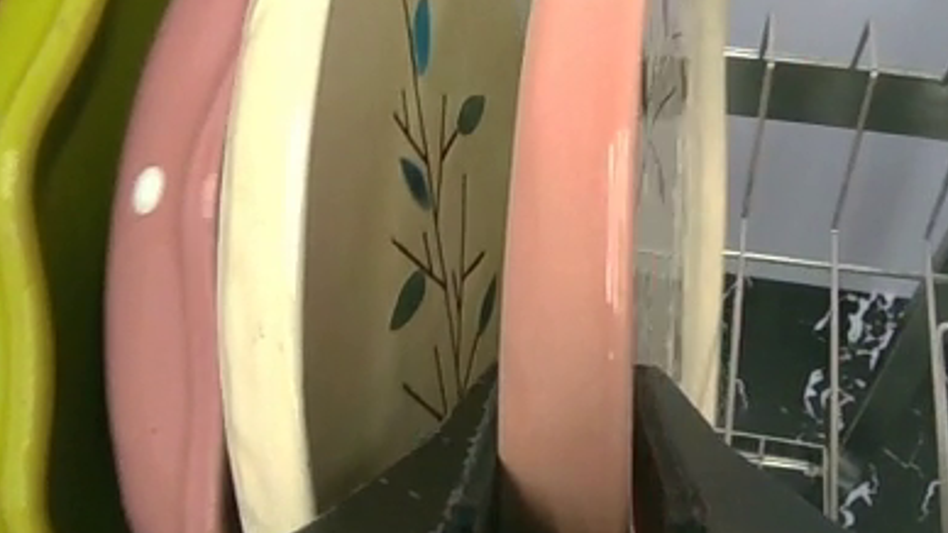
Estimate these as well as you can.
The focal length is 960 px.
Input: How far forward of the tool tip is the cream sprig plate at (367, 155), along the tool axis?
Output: The approach-axis offset between the TCP and the cream sprig plate at (367, 155) is 1.4 cm.
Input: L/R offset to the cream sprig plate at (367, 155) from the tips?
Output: The lateral move that lines the hand up with the cream sprig plate at (367, 155) is 2.8 cm left.
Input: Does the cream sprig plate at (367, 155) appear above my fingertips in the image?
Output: Yes.
